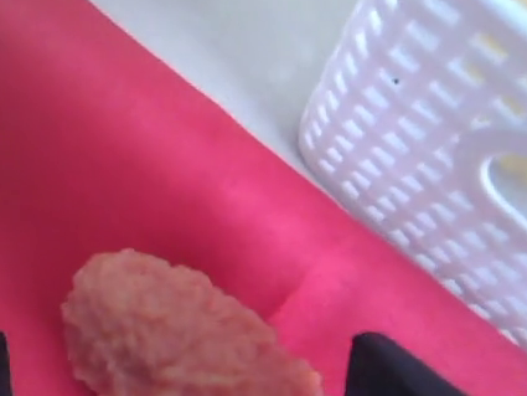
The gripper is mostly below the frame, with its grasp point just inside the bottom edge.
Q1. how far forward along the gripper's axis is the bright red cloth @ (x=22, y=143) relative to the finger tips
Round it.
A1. 5 cm.

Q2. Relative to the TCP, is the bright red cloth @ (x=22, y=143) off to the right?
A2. No.

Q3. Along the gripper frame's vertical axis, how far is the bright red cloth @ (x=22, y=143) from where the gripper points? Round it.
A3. 3 cm up.

